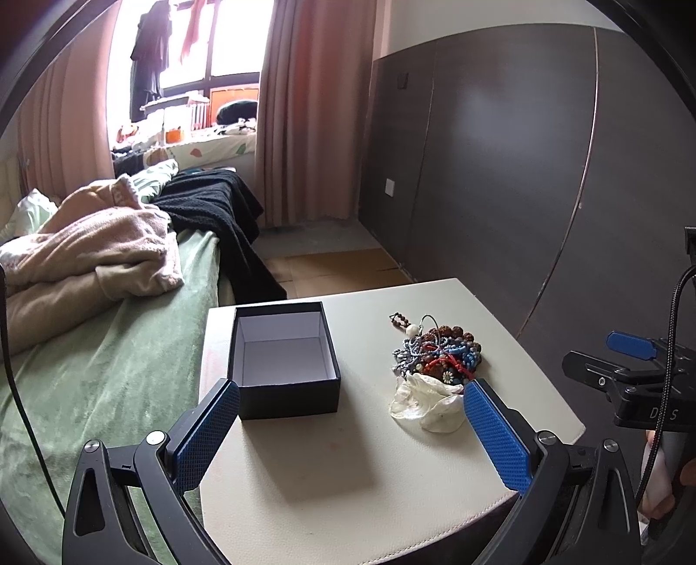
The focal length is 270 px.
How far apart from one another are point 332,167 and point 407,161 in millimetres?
554

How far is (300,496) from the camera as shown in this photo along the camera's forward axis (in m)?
0.186

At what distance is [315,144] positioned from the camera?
4.520 feet

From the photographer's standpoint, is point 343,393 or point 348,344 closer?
point 343,393

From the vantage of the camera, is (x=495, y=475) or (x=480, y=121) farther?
(x=480, y=121)

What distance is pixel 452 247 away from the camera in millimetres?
972

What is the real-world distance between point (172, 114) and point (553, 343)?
2229mm

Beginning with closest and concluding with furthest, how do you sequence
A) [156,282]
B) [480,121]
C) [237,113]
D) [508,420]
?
1. [508,420]
2. [156,282]
3. [480,121]
4. [237,113]

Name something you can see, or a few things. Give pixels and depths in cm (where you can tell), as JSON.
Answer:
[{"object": "white table", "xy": [348, 478], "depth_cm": 20.5}, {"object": "crumpled white bag", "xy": [429, 401], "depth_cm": 25.3}, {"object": "bed", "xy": [108, 370]}, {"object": "open black box", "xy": [284, 360], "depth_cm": 30.8}]

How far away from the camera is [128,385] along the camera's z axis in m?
0.236

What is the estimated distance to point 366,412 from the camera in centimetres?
26.5

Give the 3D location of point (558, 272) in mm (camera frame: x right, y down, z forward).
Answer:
(548, -78, 545)

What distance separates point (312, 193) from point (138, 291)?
1398mm

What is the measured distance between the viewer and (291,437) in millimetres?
234

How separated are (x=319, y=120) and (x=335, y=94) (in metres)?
0.196

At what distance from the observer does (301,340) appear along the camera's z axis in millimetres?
336

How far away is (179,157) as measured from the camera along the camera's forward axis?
1.213m

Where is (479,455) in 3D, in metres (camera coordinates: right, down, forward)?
(0.134, 0.159, 0.221)
